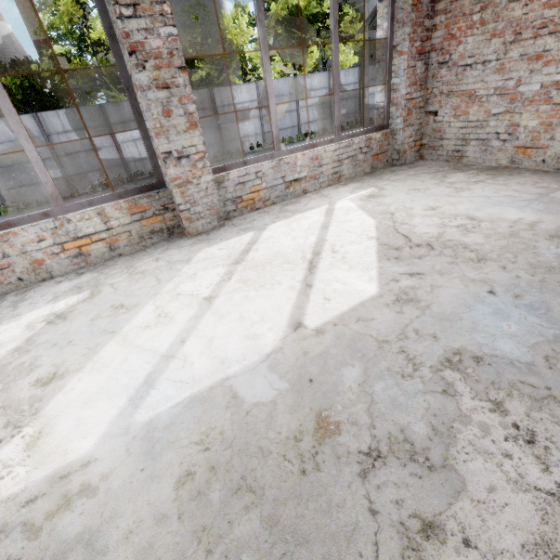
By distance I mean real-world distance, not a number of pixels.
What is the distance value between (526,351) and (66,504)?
2.70 metres

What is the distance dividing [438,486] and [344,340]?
991mm

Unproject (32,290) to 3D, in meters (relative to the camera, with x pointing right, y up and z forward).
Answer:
(-3.03, -0.13, 3.59)

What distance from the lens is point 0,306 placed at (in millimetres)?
3337

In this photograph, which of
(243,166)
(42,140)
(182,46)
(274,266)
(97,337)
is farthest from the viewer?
(182,46)

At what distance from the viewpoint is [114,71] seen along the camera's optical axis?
15.9 meters

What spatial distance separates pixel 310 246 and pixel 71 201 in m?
15.3

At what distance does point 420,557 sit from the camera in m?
1.12

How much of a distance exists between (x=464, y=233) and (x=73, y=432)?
3.87 metres

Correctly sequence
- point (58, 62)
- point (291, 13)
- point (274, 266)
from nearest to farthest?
point (274, 266) < point (58, 62) < point (291, 13)

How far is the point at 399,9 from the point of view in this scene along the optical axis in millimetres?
4990

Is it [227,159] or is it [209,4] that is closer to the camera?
[227,159]

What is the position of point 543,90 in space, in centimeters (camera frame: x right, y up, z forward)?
(379, 272, 435)

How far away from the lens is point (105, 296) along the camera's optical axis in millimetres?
3196

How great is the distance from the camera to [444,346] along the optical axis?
6.47ft

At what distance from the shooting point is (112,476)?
5.03ft

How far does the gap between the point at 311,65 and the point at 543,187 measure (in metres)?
23.6

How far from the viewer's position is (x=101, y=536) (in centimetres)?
132

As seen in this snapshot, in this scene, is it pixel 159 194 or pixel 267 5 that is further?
pixel 267 5

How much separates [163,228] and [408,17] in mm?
5222

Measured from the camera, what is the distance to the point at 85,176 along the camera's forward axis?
15.5m

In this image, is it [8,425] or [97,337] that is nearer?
[8,425]

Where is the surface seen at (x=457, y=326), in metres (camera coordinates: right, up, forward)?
(1.25, -0.33, 2.11)
